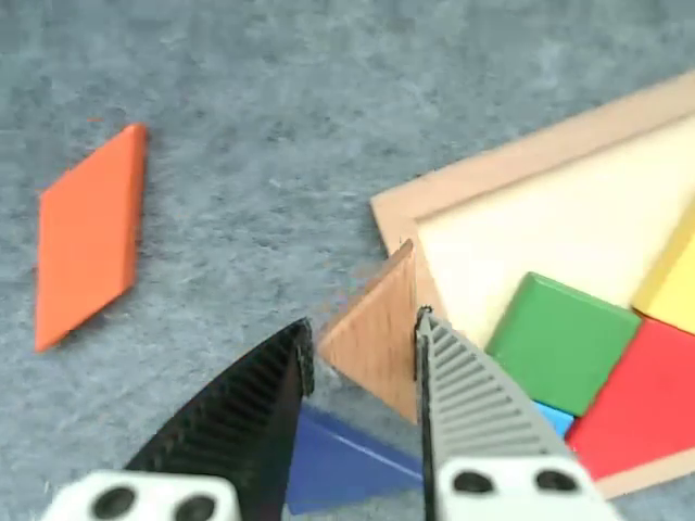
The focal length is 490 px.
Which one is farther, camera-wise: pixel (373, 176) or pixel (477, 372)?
pixel (373, 176)
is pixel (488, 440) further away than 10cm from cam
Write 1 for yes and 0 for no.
0
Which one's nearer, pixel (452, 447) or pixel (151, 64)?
pixel (452, 447)
